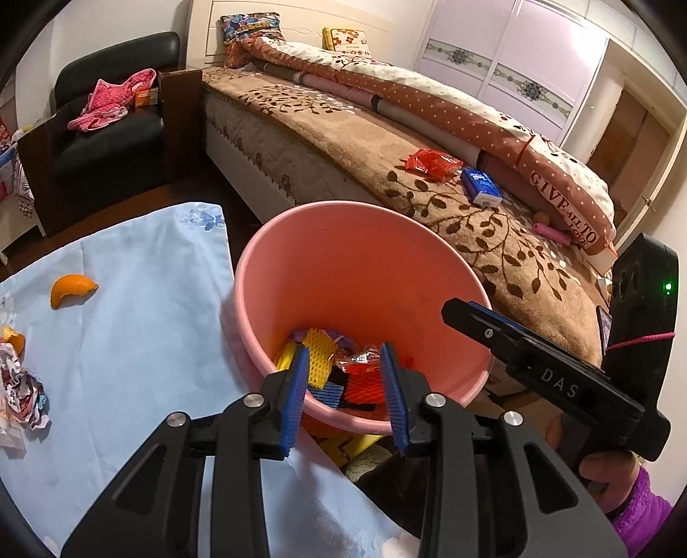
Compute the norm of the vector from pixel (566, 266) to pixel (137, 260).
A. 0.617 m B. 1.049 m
A.
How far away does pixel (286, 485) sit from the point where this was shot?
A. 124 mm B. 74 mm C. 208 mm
A.
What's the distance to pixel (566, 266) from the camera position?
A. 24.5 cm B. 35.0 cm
B.
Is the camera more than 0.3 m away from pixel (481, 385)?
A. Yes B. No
B.
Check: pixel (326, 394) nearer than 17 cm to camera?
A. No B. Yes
A.
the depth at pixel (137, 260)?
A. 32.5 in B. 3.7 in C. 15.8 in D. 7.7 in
D.
